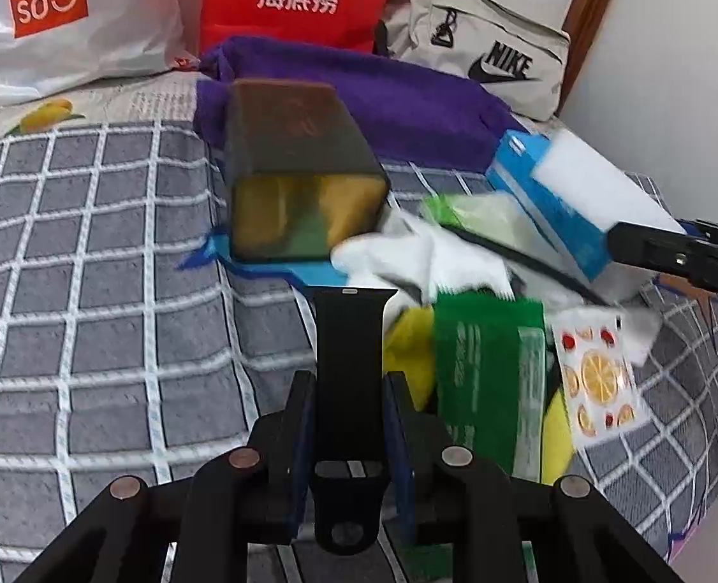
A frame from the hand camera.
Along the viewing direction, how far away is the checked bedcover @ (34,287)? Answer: Looks like 158 mm.
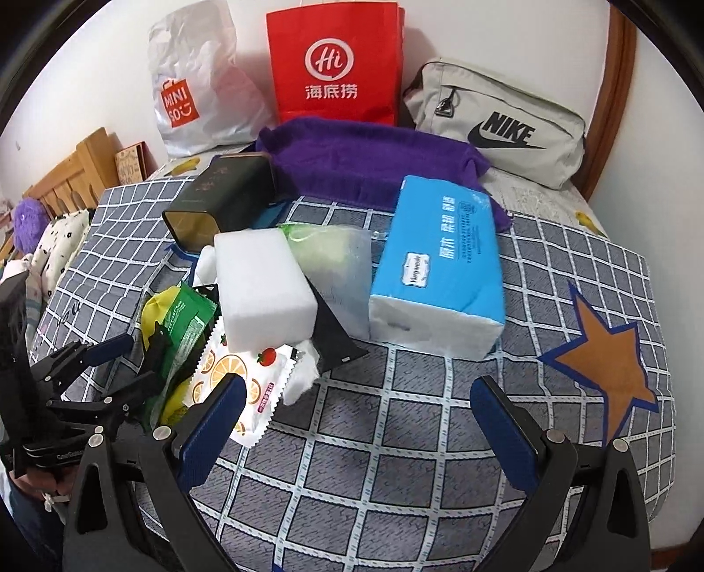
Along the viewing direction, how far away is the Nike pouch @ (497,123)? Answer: Looks like 336 mm.
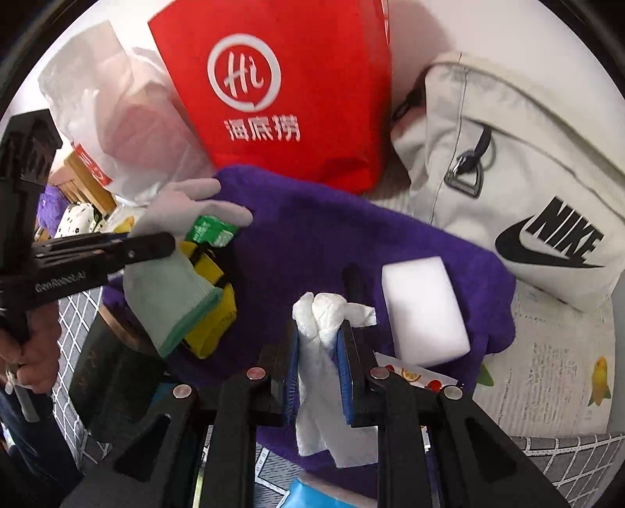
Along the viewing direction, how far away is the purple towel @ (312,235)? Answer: Looks like 242 mm.
